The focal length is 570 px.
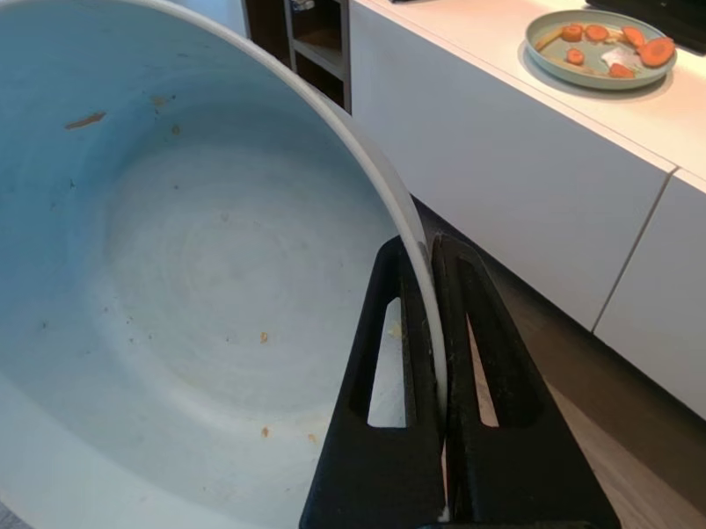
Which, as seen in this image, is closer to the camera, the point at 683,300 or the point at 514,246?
the point at 683,300

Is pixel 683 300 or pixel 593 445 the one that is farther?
pixel 593 445

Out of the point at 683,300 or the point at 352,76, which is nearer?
the point at 683,300

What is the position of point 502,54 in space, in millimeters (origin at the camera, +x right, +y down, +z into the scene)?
(206, -290, 775)

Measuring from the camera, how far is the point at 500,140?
0.793 metres

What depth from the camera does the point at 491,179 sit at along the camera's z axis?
0.854 metres

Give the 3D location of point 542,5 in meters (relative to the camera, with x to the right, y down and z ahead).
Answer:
(0.295, -0.404, 0.874)

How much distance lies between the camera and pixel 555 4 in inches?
34.41

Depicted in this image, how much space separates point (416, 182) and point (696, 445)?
0.615 metres

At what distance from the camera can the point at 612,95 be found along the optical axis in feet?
2.288

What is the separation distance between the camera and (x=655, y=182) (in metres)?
0.617

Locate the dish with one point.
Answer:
(152, 286)

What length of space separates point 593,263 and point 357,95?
54.1 centimetres

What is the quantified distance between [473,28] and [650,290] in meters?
0.447

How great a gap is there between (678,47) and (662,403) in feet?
1.731

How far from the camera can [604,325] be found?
0.789 m

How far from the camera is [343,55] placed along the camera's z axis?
1.033 m

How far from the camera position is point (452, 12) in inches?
33.83
